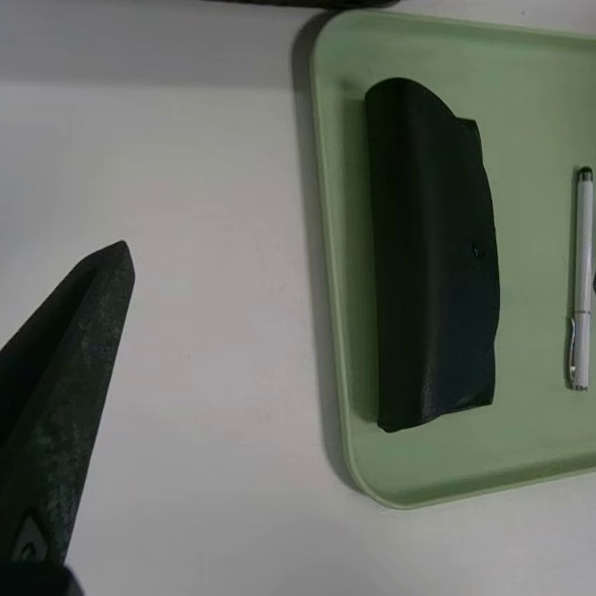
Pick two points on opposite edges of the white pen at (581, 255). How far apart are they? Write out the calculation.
Physical size ≈ 13.7 cm
Edge pixels: (577, 389), (585, 167)
Apparent size = √((585 − 577)² + (389 − 167)²) = 222 px
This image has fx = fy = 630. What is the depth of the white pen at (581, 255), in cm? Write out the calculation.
Depth = focal length × physical size / apparent size = 630 × 13.7 / 222 = 38.9 cm
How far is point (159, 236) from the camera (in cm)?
30.2
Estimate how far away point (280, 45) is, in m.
0.337
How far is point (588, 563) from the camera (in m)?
0.361
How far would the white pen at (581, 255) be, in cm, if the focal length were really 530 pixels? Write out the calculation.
Depth = focal length × physical size / apparent size = 530 × 13.7 / 222 = 32.7 cm
